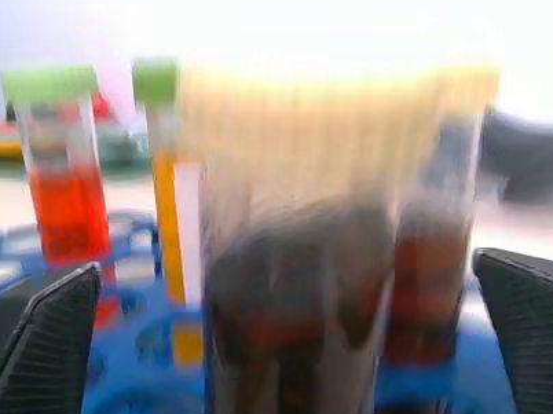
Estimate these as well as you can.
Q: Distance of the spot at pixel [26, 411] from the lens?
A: 61 mm
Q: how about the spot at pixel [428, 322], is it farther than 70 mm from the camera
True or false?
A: true
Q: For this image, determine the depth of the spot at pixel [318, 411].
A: 87 mm
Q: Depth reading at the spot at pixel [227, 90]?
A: 74 mm
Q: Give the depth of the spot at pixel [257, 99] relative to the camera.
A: 72 mm
